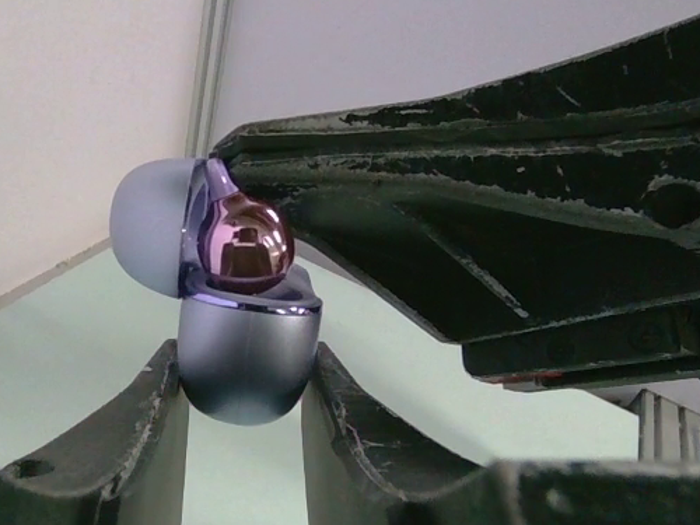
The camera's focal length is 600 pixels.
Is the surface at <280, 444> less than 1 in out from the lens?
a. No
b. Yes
a

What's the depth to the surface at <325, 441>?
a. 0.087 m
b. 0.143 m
a

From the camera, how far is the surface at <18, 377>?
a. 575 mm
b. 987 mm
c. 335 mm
a

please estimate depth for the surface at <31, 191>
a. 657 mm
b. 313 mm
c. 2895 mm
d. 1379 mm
a

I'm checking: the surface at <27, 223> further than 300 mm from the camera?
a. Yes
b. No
a

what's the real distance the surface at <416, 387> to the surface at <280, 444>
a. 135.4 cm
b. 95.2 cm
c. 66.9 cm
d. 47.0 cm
c

